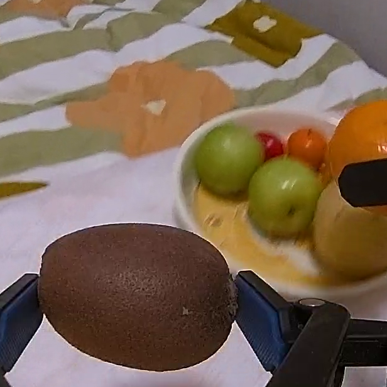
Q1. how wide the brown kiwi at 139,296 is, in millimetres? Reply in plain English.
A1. To fit around the brown kiwi at 139,296, the fingers should spread 62 mm.

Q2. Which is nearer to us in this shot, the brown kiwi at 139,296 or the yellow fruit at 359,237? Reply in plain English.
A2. Between the brown kiwi at 139,296 and the yellow fruit at 359,237, the lens is nearest to the brown kiwi.

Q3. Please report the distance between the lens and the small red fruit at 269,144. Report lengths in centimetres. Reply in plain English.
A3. The estimated depth of the small red fruit at 269,144 from the camera is 38 cm.

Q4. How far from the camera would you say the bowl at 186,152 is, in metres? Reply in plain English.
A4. The estimated depth of the bowl at 186,152 from the camera is 0.36 m.

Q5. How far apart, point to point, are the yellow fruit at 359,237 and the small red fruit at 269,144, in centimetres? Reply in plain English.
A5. Measured point to point, the yellow fruit at 359,237 and the small red fruit at 269,144 are 13 cm apart.

